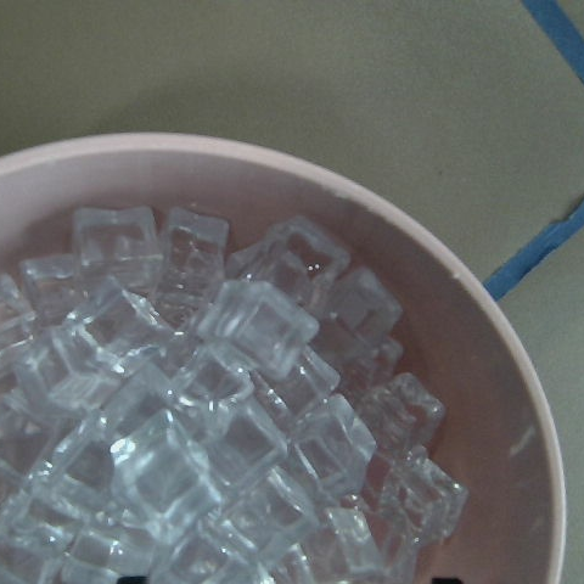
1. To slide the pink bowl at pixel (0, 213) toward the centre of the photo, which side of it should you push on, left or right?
Left
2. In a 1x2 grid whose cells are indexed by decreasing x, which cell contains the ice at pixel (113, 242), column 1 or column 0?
Column 1
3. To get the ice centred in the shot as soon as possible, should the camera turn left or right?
Left
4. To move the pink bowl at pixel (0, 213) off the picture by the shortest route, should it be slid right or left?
Left
